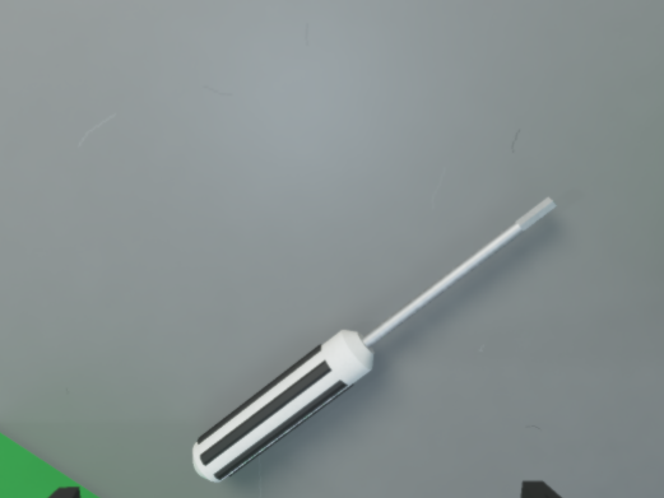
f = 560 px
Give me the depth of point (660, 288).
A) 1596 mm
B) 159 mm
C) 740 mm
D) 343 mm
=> B
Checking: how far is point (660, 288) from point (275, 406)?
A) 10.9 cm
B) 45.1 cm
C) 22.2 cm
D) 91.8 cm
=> A
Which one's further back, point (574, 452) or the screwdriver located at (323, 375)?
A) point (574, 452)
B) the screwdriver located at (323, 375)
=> A
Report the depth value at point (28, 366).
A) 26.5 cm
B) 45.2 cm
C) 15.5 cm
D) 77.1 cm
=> C
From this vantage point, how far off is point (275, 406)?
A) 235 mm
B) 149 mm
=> B
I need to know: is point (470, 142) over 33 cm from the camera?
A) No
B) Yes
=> A
